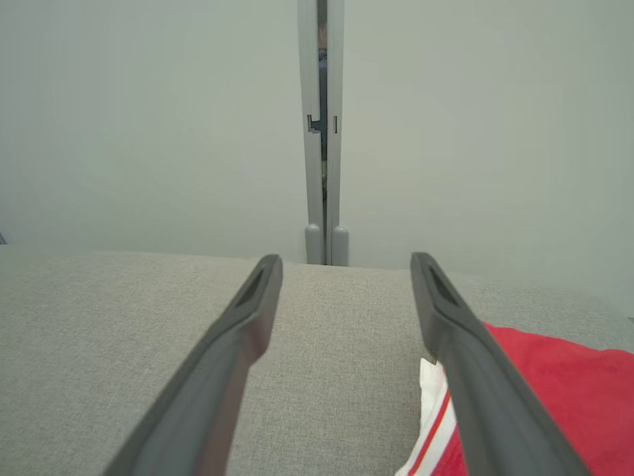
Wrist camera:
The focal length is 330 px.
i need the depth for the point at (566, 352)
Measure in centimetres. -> Around 24.7 centimeters.
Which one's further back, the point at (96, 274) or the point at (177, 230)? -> Looks like the point at (177, 230).
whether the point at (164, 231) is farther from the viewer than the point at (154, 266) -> yes
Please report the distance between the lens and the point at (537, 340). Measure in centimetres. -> Approximately 25.8 centimeters.
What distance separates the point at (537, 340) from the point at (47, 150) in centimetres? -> Close to 108.1 centimeters.
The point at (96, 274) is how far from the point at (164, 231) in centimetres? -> Straight line: 46.6 centimeters.
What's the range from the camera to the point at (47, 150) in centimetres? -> The camera is 83.3 centimeters from the point at (47, 150).
